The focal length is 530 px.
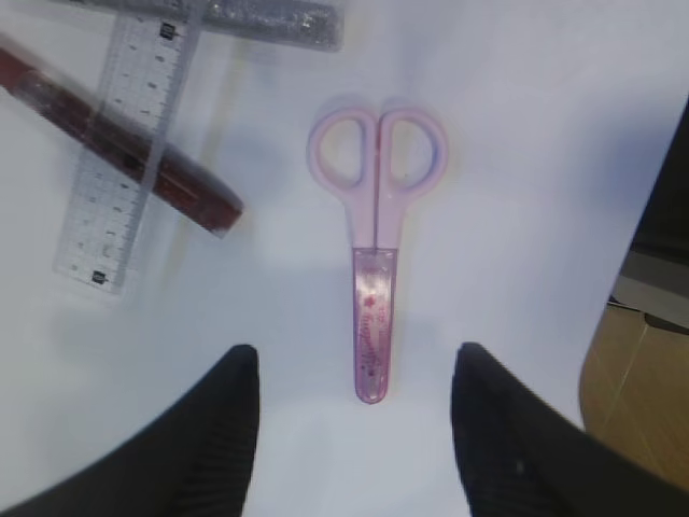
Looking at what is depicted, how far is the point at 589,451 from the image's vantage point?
0.077 m

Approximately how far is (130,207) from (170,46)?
0.065 metres

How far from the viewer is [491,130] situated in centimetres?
20.1

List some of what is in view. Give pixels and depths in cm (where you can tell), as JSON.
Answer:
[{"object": "red glue pen", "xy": [117, 145], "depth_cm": 21.0}, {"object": "glittery grey glue pen", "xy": [269, 14]}, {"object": "pink scissors", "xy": [375, 253], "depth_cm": 21.1}]

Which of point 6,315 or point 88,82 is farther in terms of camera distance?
point 6,315

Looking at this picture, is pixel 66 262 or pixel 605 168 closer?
pixel 605 168

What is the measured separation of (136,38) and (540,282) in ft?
0.595

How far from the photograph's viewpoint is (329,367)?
9.13 inches

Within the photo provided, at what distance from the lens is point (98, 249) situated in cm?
22.2

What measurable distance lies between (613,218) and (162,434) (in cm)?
18.3

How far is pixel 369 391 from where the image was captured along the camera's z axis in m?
0.228

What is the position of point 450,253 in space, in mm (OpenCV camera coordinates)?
(43, 5, 214)

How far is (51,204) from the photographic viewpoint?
0.753ft

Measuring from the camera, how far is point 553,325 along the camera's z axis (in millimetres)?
216

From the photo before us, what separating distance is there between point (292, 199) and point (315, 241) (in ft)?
0.065

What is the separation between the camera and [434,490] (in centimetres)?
24.0

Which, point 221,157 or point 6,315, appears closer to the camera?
point 221,157

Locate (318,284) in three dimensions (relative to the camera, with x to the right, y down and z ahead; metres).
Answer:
(-0.011, 0.019, 0.224)
